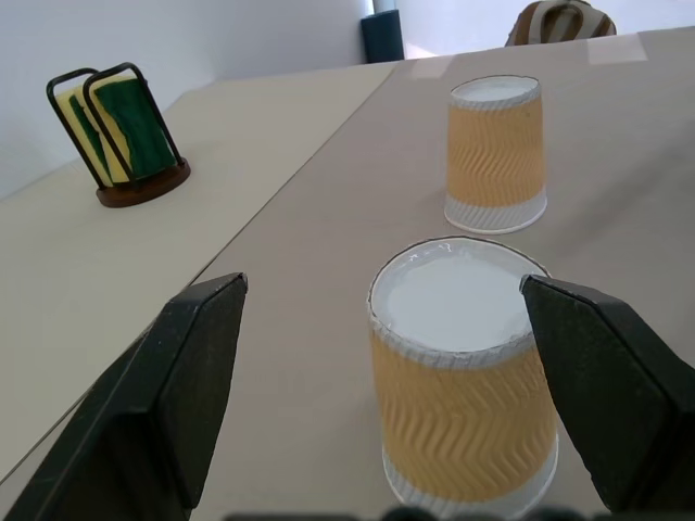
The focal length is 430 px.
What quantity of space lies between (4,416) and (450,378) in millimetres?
249

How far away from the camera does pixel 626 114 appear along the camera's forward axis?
1.282 ft

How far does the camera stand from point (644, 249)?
24.6 centimetres

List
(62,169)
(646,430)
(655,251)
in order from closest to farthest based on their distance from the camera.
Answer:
(646,430)
(655,251)
(62,169)

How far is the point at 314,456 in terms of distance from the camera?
0.181 meters

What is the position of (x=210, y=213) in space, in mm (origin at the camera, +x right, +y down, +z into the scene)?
(-129, -44, 396)

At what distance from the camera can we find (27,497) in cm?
5.1

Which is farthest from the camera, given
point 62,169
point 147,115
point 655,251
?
point 62,169

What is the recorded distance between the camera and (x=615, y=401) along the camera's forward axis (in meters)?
0.070

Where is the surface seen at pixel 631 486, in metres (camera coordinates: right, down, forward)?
(0.044, 0.035, 0.067)

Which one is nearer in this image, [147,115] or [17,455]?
[17,455]

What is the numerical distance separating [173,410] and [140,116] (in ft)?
1.556

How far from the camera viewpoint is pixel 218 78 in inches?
35.77

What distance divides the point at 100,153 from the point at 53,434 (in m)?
0.334

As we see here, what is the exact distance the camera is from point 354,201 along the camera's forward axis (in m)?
0.359

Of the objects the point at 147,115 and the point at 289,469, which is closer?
the point at 289,469

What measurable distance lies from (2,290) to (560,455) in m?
0.413

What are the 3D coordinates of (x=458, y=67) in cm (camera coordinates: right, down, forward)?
(15.6, -28.1, 62.2)

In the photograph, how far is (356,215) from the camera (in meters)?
0.339

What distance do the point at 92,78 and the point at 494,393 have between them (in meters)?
0.483

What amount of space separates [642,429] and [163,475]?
7.3 centimetres

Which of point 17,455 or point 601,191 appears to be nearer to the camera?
point 17,455

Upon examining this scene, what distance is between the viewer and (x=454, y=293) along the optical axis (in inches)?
5.04
